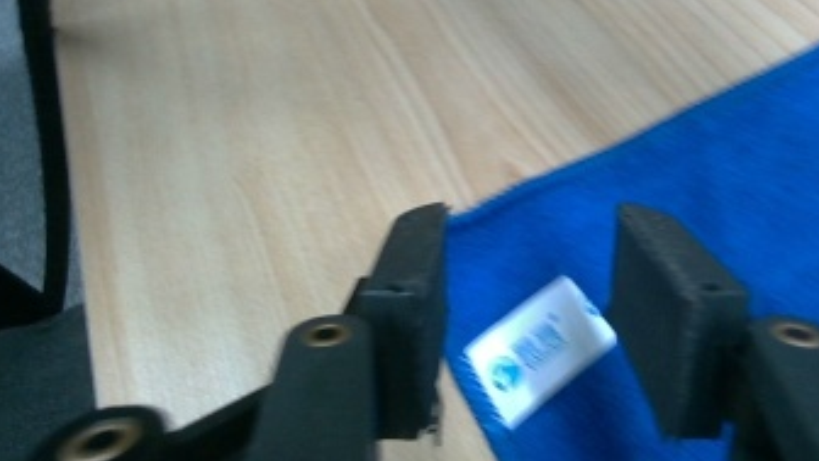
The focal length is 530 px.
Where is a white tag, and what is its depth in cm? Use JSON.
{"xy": [554, 335], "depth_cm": 13.4}
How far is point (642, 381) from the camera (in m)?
0.09
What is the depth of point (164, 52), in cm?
20.4
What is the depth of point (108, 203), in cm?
17.2
